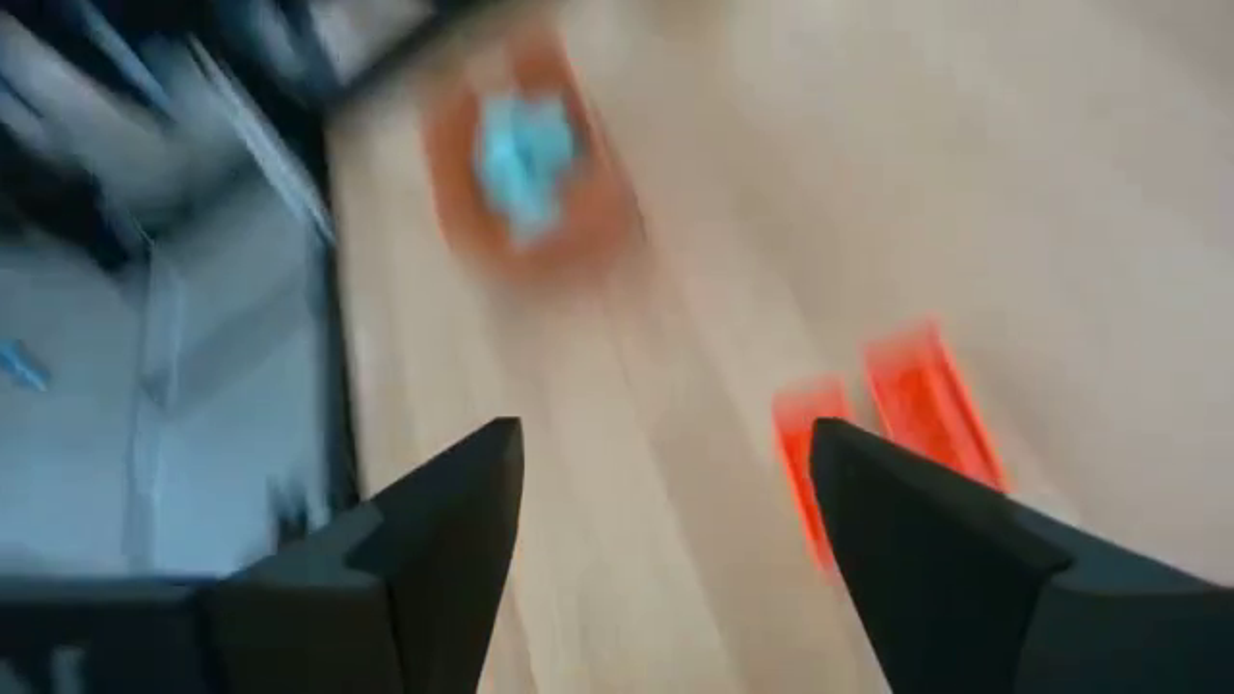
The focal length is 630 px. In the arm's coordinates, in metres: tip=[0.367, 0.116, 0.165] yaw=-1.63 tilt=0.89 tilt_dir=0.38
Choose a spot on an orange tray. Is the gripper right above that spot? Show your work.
Orange tray: at (928, 413)
Going straight down, the gripper lands at: (842, 545)
Gap right in the picture ≈ 0.040 m
Gap up in the picture ≈ 0.044 m
Picture right, in the arm's axes = (cos(yaw), sin(yaw)) = (cos(-1.63), sin(-1.63)) = (-0.059, -0.998)
Picture up, in the arm's axes = (-sin(yaw), cos(yaw)) = (0.998, -0.059)
Move = gap right × picture right + gap up × picture up = 0.040 × (-0.059, -0.998) + 0.044 × (0.998, -0.059) = (0.042, -0.043) m
New position = tip + move = (0.367, 0.116) + (0.042, -0.043) = (0.409, 0.073) m
Distance to move = √(0.042² + (-0.043)²) = 0.060 m
Lined up (within 0.02 m)? 0.060 ≥ 0.02, so no
